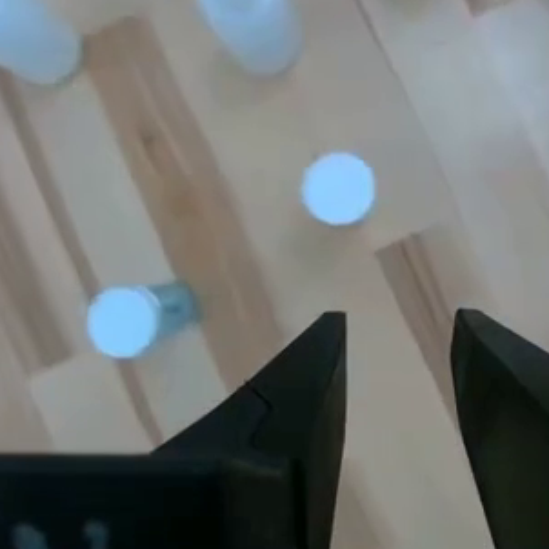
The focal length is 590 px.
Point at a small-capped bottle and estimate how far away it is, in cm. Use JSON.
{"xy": [339, 189], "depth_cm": 21.5}
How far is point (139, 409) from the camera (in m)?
0.281
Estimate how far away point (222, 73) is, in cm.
28.1
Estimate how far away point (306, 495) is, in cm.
6.5
